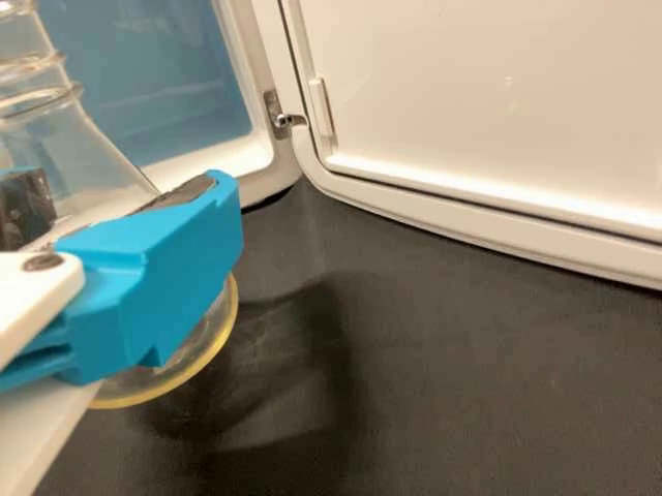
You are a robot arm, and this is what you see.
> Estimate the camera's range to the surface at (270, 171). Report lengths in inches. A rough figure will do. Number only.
14
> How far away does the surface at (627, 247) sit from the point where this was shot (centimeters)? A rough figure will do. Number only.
19
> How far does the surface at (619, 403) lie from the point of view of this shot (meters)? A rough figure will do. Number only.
0.16
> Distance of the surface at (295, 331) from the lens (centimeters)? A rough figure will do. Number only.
23
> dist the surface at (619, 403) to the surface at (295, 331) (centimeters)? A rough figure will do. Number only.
14
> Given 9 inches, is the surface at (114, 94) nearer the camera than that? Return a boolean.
False
